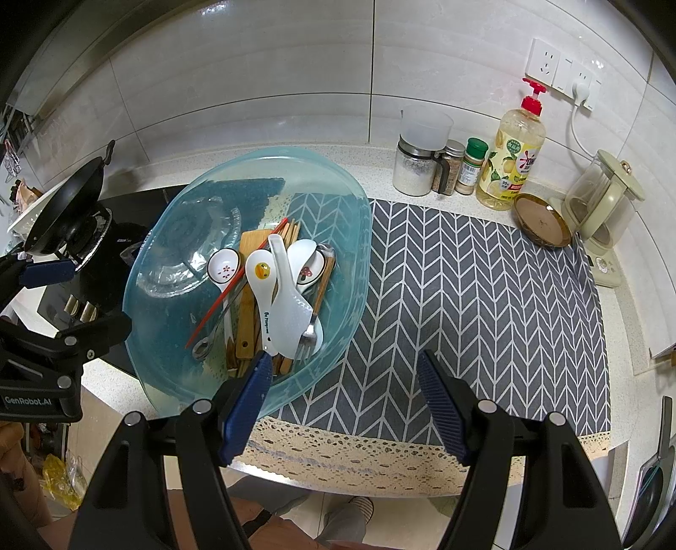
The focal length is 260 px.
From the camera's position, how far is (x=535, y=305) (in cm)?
32.2

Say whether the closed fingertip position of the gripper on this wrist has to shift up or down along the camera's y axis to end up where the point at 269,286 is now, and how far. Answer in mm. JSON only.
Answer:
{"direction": "up", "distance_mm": 39}

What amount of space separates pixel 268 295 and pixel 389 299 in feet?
0.498

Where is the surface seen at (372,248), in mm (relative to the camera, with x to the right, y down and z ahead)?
(40, -58, 377)

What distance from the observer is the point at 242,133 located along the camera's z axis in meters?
0.453

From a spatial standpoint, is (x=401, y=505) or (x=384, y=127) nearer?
(x=384, y=127)

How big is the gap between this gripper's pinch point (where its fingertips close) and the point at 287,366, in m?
0.168

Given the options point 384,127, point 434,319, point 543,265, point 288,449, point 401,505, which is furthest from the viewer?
point 401,505

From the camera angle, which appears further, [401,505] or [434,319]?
[401,505]

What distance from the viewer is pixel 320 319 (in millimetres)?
305

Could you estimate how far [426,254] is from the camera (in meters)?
0.367

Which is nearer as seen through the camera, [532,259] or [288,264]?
[288,264]

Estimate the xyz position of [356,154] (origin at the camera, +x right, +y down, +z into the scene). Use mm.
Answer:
(24, -268, 472)

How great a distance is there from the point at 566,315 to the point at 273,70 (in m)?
0.660

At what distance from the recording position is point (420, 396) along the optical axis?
10.56 inches

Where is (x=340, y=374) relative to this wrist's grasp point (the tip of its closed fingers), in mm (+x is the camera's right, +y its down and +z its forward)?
(-6, 61, 155)

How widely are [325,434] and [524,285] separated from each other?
0.358 meters

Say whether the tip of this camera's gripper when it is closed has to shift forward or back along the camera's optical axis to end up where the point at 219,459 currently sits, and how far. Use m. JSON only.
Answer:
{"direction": "back", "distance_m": 0.073}

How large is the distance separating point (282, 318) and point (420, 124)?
33.9 centimetres

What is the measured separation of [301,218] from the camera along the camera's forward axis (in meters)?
0.399

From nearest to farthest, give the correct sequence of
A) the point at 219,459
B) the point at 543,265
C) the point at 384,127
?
1. the point at 219,459
2. the point at 543,265
3. the point at 384,127

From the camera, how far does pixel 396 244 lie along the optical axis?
376 mm

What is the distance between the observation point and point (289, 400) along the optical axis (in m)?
0.169

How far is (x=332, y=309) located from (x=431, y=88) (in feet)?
1.342

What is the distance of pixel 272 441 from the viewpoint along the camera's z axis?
0.239m

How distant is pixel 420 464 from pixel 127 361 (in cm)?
42.4

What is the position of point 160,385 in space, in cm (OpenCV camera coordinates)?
(-16.0, 8.4, 17.2)
